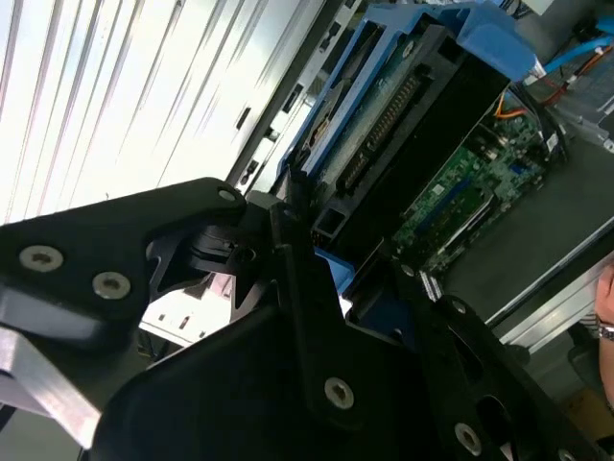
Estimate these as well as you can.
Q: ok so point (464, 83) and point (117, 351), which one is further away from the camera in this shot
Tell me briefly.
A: Point (464, 83), it's more distant.
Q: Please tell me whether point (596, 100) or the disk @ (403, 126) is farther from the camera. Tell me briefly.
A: Point (596, 100) is further away.
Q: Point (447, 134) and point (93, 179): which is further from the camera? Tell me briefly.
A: Point (93, 179) is the more distant one.
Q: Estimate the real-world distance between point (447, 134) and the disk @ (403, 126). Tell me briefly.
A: roughly 1.3 cm
